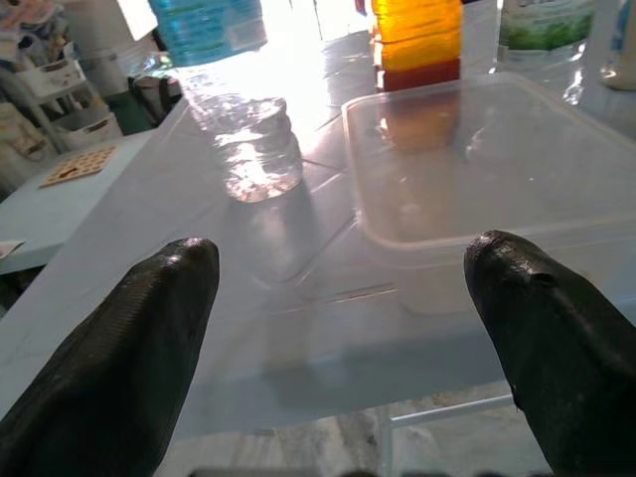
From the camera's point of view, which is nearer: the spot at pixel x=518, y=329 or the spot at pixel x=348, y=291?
the spot at pixel x=518, y=329
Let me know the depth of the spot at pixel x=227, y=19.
About 8.6 inches from the camera.
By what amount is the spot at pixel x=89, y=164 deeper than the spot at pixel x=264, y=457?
Estimated 16.3 inches.
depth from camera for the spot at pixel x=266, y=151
Somewhere near 10.6 inches.
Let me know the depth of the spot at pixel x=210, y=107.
9.6 inches.
